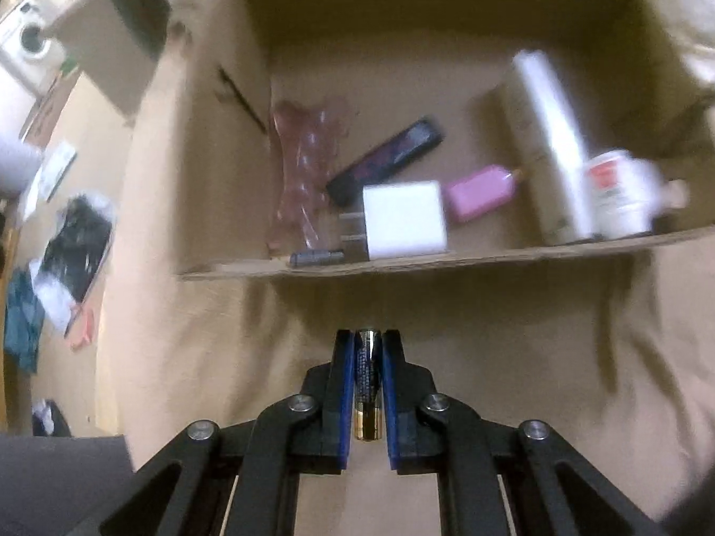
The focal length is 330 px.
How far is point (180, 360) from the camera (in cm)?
17.1
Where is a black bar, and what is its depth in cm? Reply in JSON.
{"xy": [387, 158], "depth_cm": 18.5}
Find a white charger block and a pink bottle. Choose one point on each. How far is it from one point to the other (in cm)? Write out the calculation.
White charger block: at (405, 227), depth ≈ 16.3 cm
Pink bottle: at (480, 195), depth ≈ 17.8 cm
Difference across the image ≈ 5.0 cm
Depth difference = 17.8 - 16.3 = 1.5 cm
Distance = √(difference across the image² + depth difference²) = √(5.0² + 1.5²) = 5.2 cm
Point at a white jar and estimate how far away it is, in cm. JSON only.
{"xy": [618, 198], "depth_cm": 14.3}
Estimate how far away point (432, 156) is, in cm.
19.2
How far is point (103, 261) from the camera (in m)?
0.746
